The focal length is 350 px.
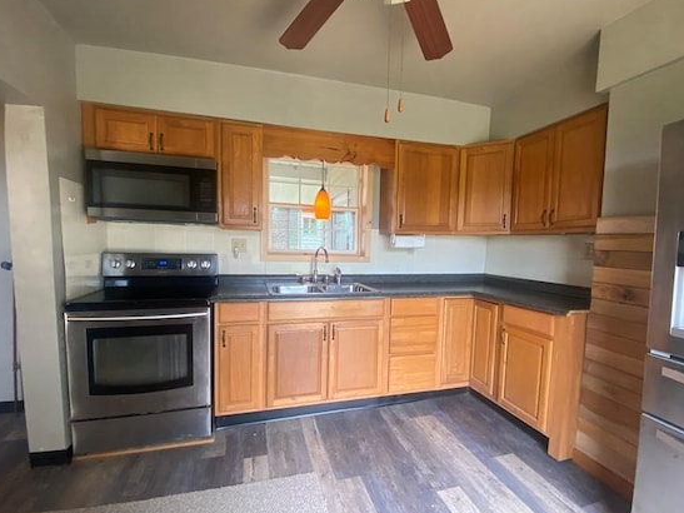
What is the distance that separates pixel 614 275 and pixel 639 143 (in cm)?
70

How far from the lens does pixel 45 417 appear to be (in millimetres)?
1918

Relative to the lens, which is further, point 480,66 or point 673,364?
point 480,66

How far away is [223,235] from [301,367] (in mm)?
1216

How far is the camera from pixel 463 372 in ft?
9.20

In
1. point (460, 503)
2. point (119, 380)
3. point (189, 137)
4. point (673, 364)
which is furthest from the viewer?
point (189, 137)

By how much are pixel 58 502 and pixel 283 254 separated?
199 cm

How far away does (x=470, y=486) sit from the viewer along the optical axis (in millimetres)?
1789

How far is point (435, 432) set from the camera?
2318mm

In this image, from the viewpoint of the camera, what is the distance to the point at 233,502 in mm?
1653

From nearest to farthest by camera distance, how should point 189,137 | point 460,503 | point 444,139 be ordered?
point 460,503 → point 189,137 → point 444,139

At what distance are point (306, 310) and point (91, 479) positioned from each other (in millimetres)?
1490

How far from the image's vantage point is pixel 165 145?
2.45 meters

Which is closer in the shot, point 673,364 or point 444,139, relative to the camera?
point 673,364

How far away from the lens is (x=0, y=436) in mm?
2168

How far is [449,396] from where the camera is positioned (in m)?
2.87

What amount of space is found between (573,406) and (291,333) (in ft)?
5.93

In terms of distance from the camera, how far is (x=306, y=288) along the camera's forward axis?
9.47 ft

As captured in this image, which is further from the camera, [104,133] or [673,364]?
[104,133]

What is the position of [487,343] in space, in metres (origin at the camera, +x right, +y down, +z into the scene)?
(1.11, 0.67, 2.63)

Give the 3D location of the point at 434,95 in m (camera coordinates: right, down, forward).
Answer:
(0.78, -1.34, 2.99)

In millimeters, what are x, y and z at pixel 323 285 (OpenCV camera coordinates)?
(-155, 254, 2897)

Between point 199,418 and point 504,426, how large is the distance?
2.08 metres
